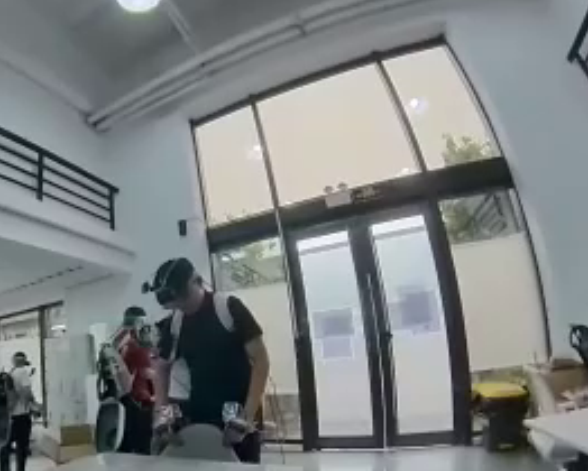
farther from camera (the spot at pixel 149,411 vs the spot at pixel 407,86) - The spot at pixel 407,86
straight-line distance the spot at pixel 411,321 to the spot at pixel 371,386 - 3 feet
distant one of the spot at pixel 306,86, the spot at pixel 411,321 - The spot at pixel 306,86
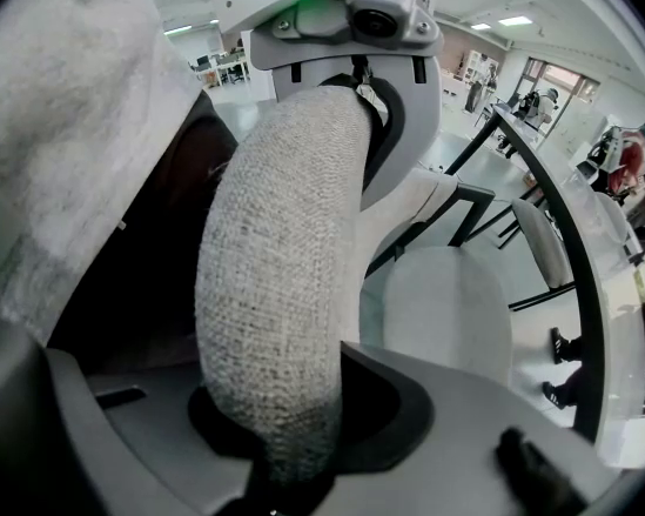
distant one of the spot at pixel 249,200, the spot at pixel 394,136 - The spot at pixel 394,136
